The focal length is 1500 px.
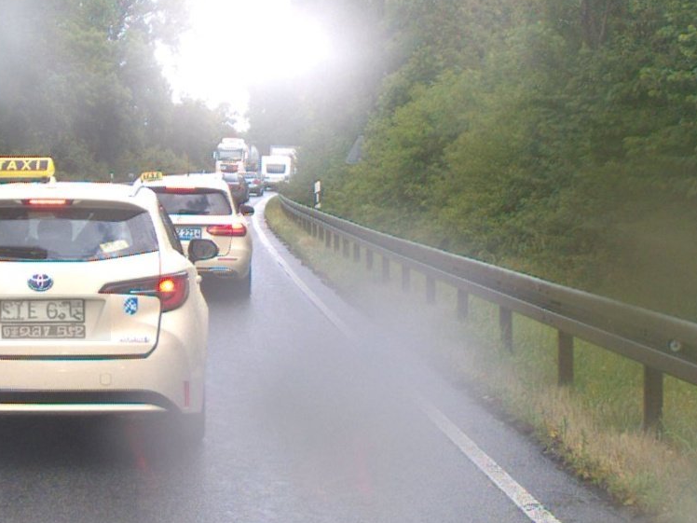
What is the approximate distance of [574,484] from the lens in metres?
7.69

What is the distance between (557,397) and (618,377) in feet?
5.27

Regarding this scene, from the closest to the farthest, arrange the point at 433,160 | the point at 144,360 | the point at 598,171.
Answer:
the point at 144,360 → the point at 598,171 → the point at 433,160

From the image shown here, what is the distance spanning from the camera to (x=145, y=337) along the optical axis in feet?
25.0

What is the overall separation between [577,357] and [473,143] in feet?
51.7

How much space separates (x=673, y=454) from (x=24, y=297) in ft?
11.5

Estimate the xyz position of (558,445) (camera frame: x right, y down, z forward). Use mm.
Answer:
(1148, 958, 8500)

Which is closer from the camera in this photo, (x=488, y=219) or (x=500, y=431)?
(x=500, y=431)

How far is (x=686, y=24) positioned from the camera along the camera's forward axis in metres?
18.5

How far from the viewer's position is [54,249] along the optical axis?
8255 mm

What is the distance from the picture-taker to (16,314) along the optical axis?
7.51m

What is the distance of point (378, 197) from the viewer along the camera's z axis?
3687cm

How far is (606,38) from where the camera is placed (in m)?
27.1

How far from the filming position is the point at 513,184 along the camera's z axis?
28331mm

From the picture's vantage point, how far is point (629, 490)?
7.29m

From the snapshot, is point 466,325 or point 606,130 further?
point 606,130

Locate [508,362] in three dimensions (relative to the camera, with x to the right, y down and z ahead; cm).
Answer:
(122, 73, 1182)

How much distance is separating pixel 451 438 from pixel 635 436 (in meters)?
1.10

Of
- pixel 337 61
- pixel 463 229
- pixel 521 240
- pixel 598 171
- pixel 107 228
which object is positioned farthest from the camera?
pixel 337 61

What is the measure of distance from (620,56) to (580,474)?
15.0m

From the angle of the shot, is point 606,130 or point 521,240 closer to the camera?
point 606,130

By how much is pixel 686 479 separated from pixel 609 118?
15.4 meters

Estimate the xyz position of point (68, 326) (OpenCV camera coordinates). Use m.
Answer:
(-1.43, 0.32, 7.64)
